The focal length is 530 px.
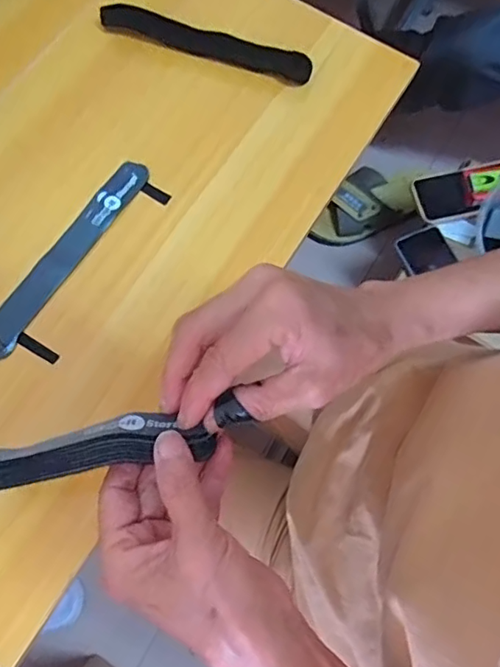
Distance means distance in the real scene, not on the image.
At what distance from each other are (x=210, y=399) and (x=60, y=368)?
0.207 metres

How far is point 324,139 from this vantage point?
0.485 m

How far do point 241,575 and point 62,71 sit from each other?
44.6 cm

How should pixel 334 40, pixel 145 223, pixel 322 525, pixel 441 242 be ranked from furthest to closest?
pixel 441 242, pixel 334 40, pixel 145 223, pixel 322 525

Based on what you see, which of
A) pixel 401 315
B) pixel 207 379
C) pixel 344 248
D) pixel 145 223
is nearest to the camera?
pixel 207 379

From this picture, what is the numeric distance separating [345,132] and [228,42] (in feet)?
0.442

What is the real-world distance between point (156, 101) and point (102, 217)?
124 millimetres

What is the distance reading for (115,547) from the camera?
0.804ft

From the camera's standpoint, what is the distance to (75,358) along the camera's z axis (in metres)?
0.417

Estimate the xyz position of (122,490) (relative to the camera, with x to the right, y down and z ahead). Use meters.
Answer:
(-0.064, 0.078, 0.264)

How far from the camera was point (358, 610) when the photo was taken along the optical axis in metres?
0.346

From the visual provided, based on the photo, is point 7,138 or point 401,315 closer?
point 401,315

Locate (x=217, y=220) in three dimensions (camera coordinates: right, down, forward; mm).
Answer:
(-28, -97, 454)

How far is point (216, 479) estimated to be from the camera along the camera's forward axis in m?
0.281

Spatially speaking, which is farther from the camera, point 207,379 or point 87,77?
point 87,77

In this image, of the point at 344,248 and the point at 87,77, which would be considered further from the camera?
the point at 344,248

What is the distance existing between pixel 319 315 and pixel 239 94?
12.73 inches

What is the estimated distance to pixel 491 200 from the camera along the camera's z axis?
79.8 cm

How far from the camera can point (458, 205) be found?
81.1 cm

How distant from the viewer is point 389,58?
503mm

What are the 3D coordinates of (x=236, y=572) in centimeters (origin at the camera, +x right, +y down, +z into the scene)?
(-0.6, 10.2, 22.8)

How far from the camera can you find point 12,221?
432mm

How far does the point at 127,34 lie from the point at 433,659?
20.74 inches
